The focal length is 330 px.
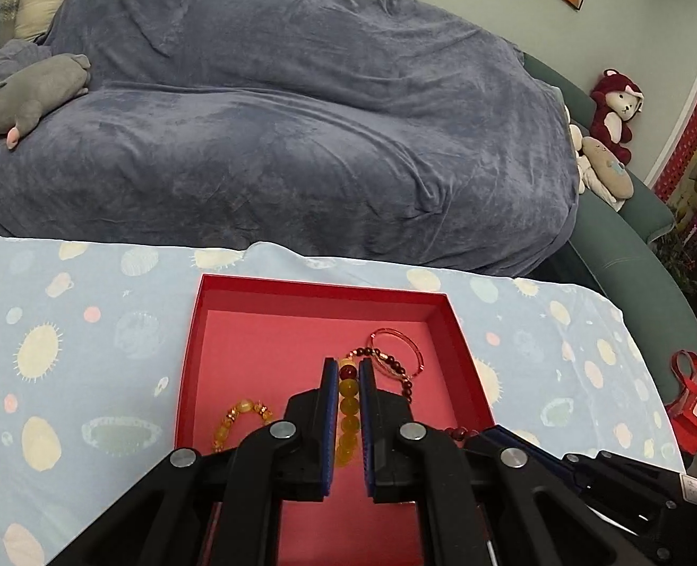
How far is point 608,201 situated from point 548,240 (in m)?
0.750

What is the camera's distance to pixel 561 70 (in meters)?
1.292

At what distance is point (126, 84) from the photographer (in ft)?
2.586

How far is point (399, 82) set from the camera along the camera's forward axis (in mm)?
963

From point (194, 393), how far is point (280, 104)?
844mm

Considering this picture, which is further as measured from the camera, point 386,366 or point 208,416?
point 386,366

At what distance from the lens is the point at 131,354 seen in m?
0.241

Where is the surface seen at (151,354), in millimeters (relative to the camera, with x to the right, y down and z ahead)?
(-175, 64, 248)

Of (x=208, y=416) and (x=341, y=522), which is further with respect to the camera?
(x=208, y=416)

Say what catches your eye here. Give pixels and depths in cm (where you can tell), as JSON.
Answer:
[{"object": "yellow bead bracelet", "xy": [349, 415]}, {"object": "red box", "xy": [252, 320], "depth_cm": 30.2}, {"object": "blue-grey blanket", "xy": [268, 123], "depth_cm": 72.2}]

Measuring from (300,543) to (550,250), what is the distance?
1.202 metres

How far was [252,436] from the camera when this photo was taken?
0.074 meters

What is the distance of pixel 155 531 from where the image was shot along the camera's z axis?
40 mm

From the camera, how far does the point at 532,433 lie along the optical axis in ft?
0.942

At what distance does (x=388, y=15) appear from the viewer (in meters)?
0.961

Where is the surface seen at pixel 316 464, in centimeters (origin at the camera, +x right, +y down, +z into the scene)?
(-0.8, 4.2, 6.8)

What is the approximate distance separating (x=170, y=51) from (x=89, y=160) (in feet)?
1.810
